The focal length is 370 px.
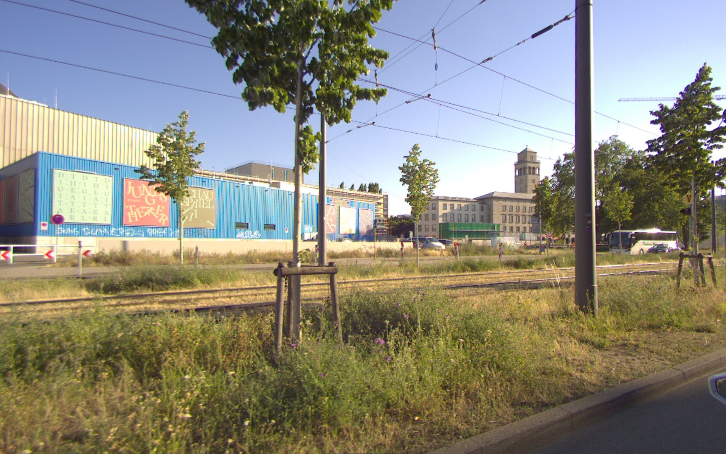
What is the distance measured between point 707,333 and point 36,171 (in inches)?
1606

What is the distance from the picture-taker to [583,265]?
6.86 m

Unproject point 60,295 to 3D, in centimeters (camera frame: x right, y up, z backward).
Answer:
(-808, -167, -985)

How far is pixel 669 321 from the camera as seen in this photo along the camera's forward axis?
6.19m

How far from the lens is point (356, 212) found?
65.9 metres

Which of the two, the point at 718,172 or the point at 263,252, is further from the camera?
the point at 263,252

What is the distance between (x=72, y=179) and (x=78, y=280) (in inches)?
1005

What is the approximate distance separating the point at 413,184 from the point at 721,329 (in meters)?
13.8

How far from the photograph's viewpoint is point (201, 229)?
4196cm

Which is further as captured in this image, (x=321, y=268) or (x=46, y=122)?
(x=46, y=122)

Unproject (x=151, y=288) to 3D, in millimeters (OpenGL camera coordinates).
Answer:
(-6380, -1670, -11052)

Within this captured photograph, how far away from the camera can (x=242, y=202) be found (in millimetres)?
46471

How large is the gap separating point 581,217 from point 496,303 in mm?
2677

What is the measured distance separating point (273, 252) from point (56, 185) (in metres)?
19.9

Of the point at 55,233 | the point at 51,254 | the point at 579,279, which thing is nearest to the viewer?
the point at 579,279

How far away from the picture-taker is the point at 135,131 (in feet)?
179

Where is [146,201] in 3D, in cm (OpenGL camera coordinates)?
(-2185, 275, -3717)

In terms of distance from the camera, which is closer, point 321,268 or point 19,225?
point 321,268

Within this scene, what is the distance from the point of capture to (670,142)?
34.7 feet

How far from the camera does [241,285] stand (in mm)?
11950

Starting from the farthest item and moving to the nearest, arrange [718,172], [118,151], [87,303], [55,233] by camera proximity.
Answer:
[118,151] > [55,233] > [718,172] > [87,303]

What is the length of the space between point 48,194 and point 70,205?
1706 millimetres

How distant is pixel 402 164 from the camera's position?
20151mm
